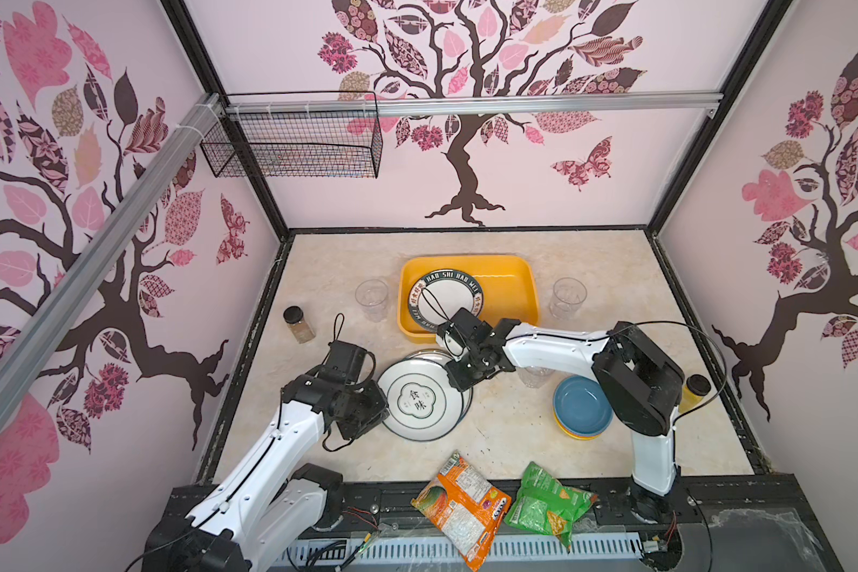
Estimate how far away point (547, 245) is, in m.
1.196
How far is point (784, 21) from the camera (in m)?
0.784
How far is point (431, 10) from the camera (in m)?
0.802
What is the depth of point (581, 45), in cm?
85.8
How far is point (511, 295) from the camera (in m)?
1.062
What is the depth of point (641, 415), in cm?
49.9
